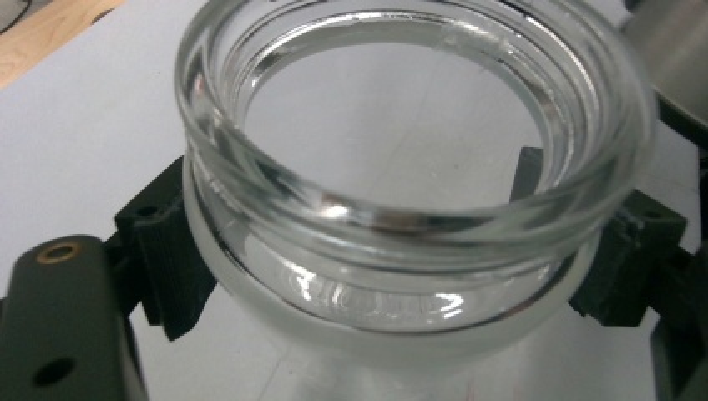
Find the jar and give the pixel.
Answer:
(399,208)

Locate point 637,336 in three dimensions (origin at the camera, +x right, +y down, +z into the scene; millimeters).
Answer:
(151, 72, 190)

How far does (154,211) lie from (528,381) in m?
0.19

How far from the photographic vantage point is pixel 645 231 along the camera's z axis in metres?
0.07

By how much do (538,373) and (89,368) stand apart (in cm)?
19.6

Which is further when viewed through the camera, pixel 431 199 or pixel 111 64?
pixel 111 64

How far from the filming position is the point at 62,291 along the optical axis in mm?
58

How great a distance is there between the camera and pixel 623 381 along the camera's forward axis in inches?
7.03

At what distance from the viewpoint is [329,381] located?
176 millimetres

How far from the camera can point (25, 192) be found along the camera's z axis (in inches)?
9.24

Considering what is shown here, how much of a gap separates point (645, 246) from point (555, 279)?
0.058 feet

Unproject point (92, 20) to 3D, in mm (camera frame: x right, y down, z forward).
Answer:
(-267, -184, 369)

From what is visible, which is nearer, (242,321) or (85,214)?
(242,321)

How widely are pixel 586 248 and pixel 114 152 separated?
28.2cm

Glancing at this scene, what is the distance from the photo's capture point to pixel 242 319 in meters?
0.19

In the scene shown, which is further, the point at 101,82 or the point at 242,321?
the point at 101,82

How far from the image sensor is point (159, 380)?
0.18 metres

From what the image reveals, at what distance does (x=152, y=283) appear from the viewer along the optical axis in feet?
0.24
